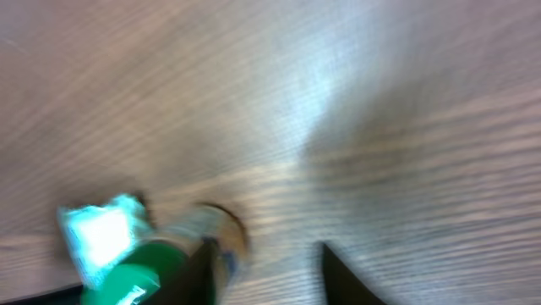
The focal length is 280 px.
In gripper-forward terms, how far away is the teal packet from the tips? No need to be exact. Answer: About 10 centimetres.
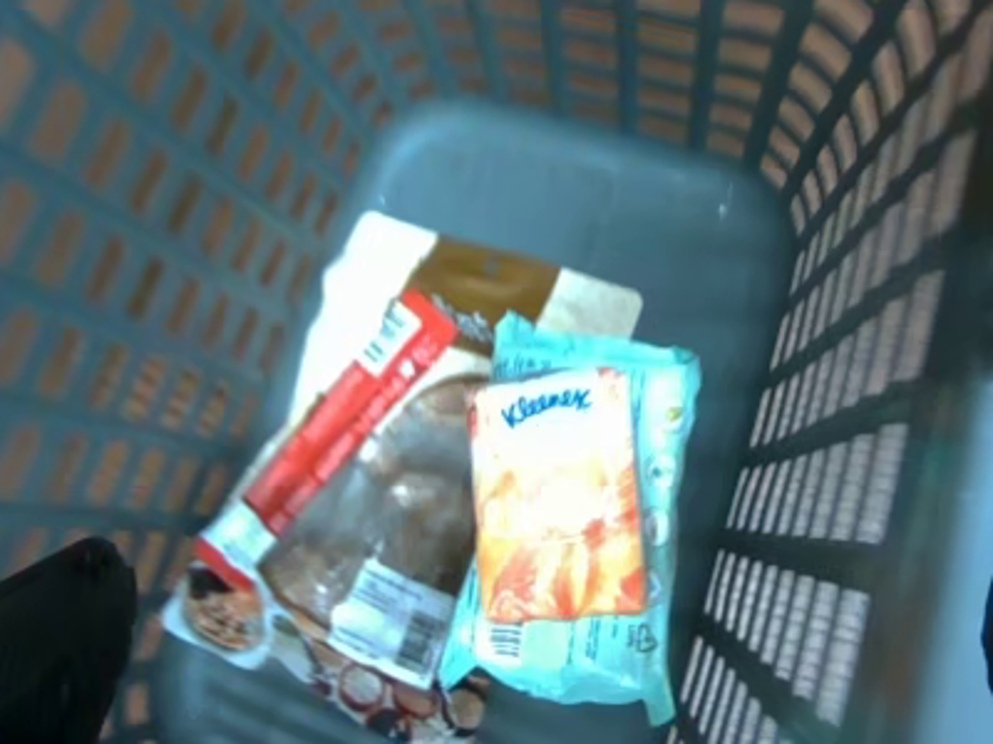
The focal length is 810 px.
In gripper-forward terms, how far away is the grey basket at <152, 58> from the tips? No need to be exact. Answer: About 23 centimetres.
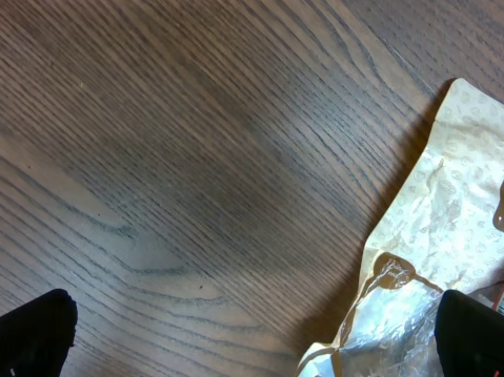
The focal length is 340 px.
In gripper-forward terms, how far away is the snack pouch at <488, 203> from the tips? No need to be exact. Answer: About 8 centimetres.
